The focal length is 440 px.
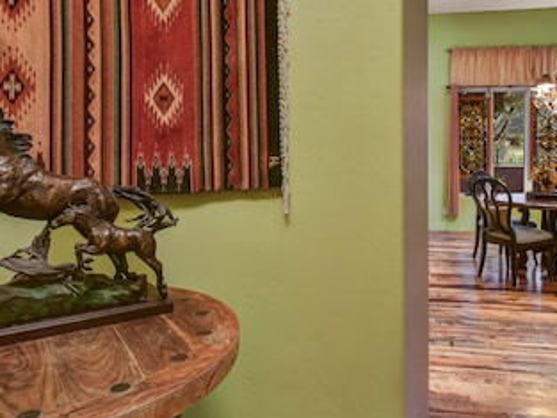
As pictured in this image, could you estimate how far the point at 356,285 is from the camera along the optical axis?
153 centimetres

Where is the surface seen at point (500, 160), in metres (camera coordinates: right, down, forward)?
(3.23, -0.72, 6.00)

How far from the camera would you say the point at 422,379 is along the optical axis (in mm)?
1838

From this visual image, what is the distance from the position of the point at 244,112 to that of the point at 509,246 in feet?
10.3

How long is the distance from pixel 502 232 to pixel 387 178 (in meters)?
2.88

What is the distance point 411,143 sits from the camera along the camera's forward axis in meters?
1.53

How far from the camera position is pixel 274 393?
165 centimetres

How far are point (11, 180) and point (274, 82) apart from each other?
826 millimetres

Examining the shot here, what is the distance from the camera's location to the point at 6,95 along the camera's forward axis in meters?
1.30

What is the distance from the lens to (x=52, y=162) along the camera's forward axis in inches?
54.4

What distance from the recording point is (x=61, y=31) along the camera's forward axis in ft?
4.41

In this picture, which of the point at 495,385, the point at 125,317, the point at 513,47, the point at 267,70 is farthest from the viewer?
the point at 513,47

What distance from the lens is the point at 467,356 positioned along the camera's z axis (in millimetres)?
2515

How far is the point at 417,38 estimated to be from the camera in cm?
152

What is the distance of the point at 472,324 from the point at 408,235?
181cm

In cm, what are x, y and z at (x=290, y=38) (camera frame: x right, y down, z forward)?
(5, -60, 145)

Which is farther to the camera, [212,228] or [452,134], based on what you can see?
[452,134]

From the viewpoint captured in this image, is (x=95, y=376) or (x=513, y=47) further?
(x=513, y=47)

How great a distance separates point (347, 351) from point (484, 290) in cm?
259

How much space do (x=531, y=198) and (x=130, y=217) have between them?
3723 millimetres

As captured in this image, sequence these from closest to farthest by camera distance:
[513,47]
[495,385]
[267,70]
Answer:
[267,70] → [495,385] → [513,47]

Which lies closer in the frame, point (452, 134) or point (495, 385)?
point (495, 385)

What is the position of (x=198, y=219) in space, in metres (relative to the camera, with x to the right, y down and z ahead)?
(-0.27, 0.02, 1.58)
